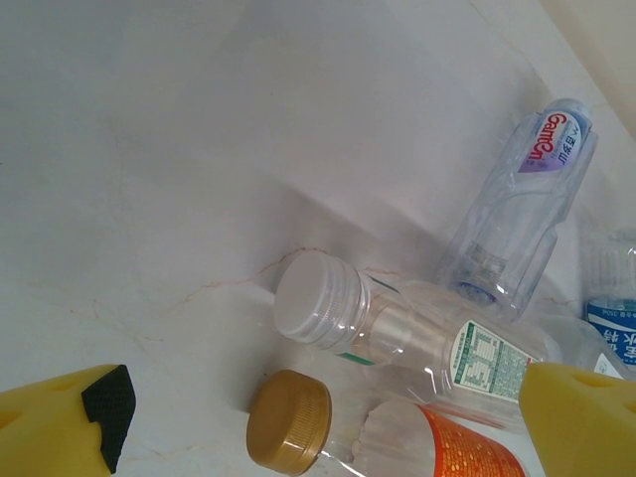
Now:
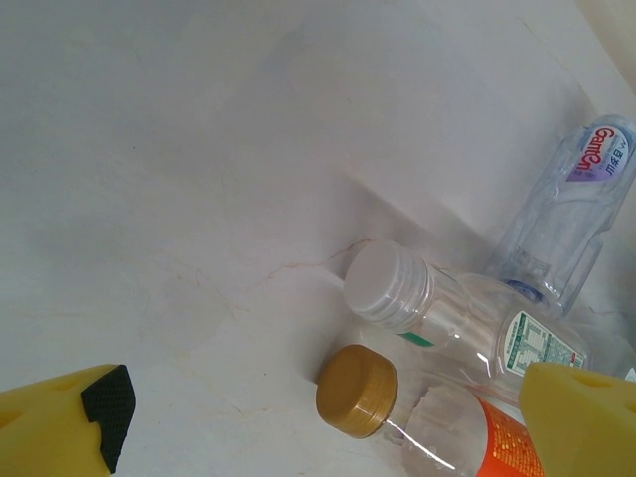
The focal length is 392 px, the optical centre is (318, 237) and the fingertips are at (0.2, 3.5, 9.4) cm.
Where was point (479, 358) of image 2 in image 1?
[424, 375]
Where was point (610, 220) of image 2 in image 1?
[564, 211]
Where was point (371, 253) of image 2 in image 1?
[298, 267]
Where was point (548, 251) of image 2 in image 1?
[504, 245]
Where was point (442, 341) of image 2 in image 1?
[384, 358]
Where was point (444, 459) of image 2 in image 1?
out of view
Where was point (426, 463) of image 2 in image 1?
out of view
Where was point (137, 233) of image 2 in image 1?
[11, 264]
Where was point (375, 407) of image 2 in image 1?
[306, 440]
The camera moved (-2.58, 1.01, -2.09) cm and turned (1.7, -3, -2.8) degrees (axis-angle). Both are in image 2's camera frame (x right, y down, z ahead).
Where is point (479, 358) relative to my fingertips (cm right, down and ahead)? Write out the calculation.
In image 1: (424, 375)
Lens distortion: small
Corrected for the turn = (424, 375) rotated by (-1.7, 3, 2.8) degrees = (440, 396)
Shift in x = 440 − 479 = -39 px
Pixels from centre = 440 − 318 = 122 px
Depth = (focal length × move right − pixels from centre × move ahead) / shift = (392 × (-2.58) − 122 × (-2.09)) / (-39) = (-1011.36 − (-254.98)) / (-39) = -756.38 / (-39) = 19.4 cm
Right of the camera = (x − centre x) × depth / focal length = (479 − 318) × 19.4 / 392 = 8.0 cm
Down from the camera = (y − centre y) × depth / focal length = (358 − 237) × 19.4 / 392 = 6.0 cm
From the fingertips = (right, down, depth) − fingertips = (8.0, 6.0, 19.4) − (0.2, 3.5, 9.4) = (7.8, 2.5, 10.0) cm
Between the fingers? no
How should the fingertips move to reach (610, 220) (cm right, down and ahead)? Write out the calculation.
In image 1: (564, 211)
Lens distortion: small, but the point shifts too little to triangulate reliably
Depth by eye ≈ 26.4 cm
Right of the camera ≈ 19.9 cm
Down from the camera ≈ -1.2 cm
From the fingertips = (right, down, depth) − fingertips = (19.9, -1.2, 26.4) − (0.2, 3.5, 9.4) = (19.7, -4.7, 17.0) cm
Between the fingers? no
